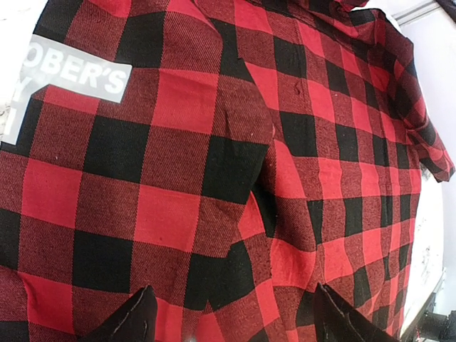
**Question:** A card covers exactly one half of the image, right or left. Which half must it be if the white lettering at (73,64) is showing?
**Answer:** Right

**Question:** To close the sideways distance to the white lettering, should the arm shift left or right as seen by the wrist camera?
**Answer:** Left

